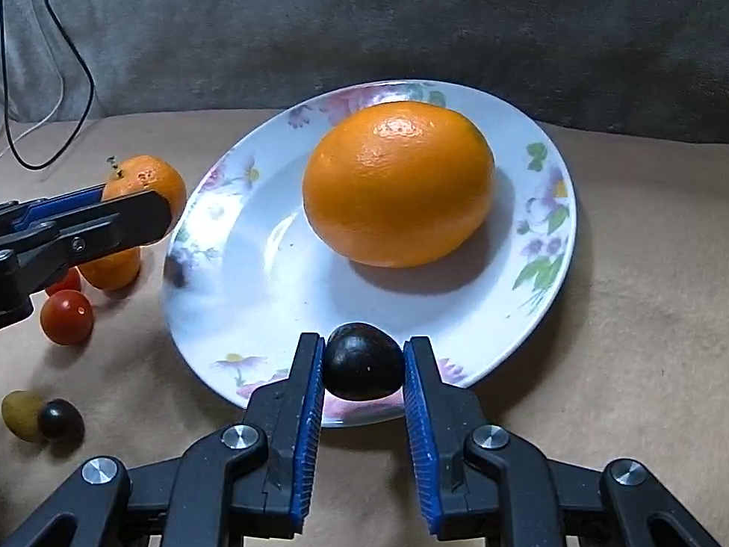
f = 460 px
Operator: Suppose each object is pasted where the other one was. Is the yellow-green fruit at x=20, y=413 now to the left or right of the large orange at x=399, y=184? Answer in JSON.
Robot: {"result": "right"}
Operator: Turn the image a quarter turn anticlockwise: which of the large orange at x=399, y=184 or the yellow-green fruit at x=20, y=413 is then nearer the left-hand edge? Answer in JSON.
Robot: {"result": "the large orange"}
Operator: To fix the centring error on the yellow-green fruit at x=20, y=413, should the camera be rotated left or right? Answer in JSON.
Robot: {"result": "left"}
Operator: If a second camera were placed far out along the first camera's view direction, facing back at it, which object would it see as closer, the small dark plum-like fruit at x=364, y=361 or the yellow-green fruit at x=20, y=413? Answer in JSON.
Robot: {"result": "the yellow-green fruit"}
